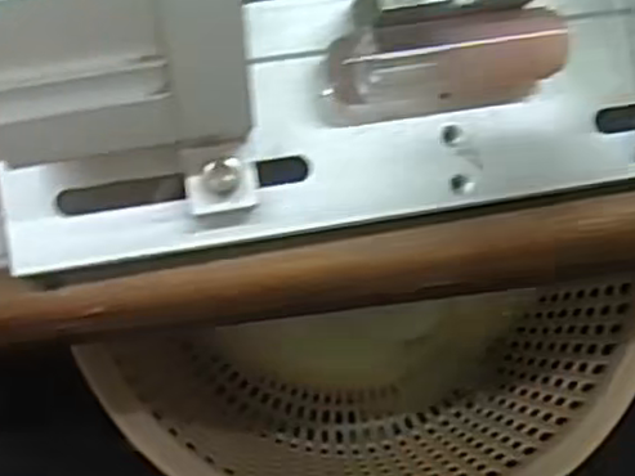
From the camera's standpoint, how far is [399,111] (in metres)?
0.269

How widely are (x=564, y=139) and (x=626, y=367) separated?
20.2cm

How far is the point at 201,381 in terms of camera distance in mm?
530

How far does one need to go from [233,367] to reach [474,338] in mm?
160

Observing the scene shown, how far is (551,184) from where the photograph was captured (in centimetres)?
27.7

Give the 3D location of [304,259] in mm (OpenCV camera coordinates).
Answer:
(-4, 7, 276)

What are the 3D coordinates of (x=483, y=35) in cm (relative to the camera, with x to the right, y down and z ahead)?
(4.9, -6.0, 25.7)

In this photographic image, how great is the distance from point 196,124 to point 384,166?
0.071 m

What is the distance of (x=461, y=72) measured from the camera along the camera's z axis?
0.265 m

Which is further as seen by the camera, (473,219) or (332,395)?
(332,395)

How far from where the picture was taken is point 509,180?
0.273 m

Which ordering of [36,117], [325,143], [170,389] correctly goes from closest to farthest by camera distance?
[36,117] → [325,143] → [170,389]

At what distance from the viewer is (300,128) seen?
26.1 centimetres

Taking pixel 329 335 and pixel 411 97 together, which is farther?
pixel 329 335

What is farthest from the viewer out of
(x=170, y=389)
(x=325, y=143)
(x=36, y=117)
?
(x=170, y=389)

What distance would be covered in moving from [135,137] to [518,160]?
12.2 cm

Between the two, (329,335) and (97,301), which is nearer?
(97,301)

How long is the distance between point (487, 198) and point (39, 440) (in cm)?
24.7

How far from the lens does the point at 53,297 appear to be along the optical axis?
0.858ft

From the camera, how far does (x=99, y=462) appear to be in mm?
409

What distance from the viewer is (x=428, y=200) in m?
0.270

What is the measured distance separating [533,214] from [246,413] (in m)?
0.301

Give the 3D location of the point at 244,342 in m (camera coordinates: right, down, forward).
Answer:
(-0.048, 0.067, 0.548)
